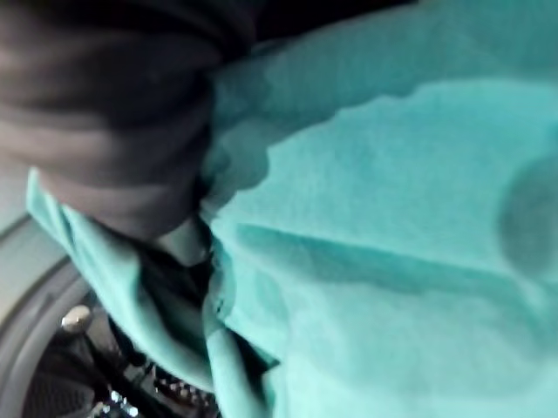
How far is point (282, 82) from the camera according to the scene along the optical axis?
6.4 cm

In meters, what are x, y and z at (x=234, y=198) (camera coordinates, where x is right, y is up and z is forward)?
(-0.011, 0.007, 0.074)

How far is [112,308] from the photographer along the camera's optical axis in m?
0.100

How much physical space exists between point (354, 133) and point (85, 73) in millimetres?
55

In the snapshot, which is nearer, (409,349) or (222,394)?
(409,349)

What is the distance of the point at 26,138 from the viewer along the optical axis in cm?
6.0

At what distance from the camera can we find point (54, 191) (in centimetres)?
7.2

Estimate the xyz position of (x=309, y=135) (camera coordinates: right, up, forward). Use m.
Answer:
(0.009, 0.021, 0.064)

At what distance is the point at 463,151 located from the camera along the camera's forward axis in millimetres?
51

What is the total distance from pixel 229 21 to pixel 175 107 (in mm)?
22

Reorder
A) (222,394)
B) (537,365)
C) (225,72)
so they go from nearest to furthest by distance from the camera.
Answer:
(537,365), (225,72), (222,394)

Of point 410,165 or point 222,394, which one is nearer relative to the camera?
point 410,165

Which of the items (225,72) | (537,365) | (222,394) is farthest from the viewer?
(222,394)

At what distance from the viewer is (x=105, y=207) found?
2.84 inches

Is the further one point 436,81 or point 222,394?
point 222,394

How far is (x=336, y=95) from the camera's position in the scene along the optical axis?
61mm

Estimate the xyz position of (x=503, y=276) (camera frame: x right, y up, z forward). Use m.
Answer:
(0.042, -0.009, 0.049)

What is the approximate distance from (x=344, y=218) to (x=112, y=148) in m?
0.054

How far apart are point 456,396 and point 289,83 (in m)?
0.073

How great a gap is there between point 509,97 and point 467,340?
0.143ft

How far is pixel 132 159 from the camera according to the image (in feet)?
0.208

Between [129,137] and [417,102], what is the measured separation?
6.1 centimetres

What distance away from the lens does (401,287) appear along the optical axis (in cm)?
5.7
